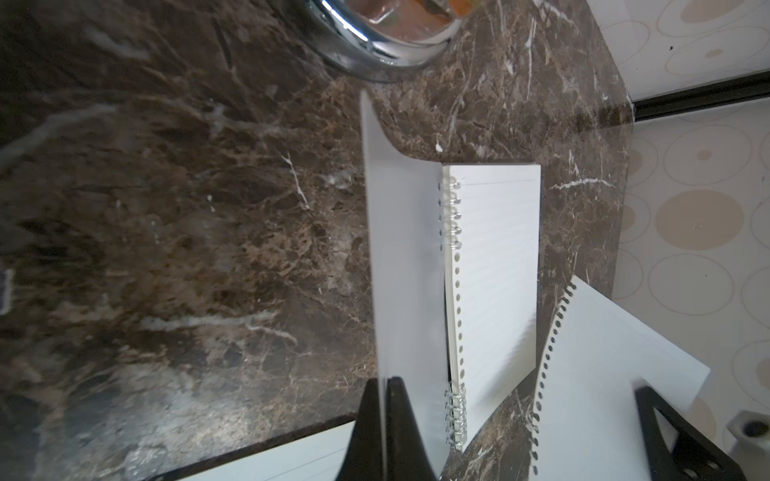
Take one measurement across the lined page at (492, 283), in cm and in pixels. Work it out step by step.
Physical size ≈ 20.5 cm
Endpoints: (491, 414), (494, 164)
Size in pixels = √((494 - 491)² + (414 - 164)²) = 250 px
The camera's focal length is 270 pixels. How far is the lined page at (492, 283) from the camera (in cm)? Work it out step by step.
Distance = focal length × physical size / size in pixels = 270 × 20.5 / 250 = 22.1 cm
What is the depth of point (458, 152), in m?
0.199
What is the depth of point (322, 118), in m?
0.132
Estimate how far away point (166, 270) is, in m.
0.099
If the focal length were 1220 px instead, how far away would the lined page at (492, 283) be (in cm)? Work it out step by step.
Distance = focal length × physical size / size in pixels = 1220 × 20.5 / 250 = 100.0 cm
